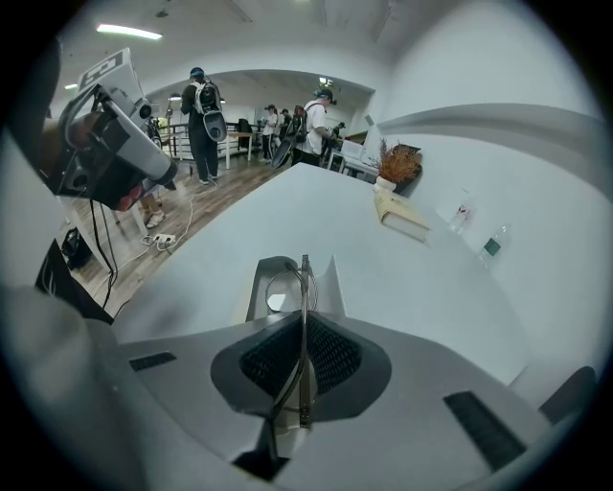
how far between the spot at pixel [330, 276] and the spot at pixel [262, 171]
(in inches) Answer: ~138.8 in
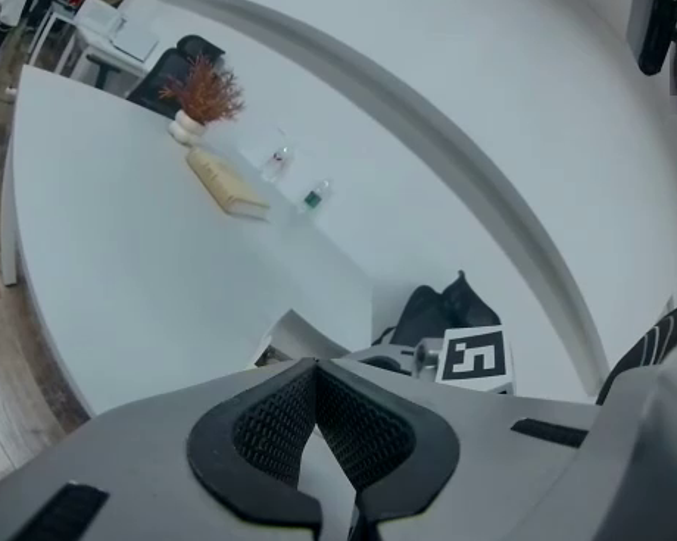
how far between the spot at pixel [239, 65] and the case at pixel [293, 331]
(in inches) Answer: ~58.6 in
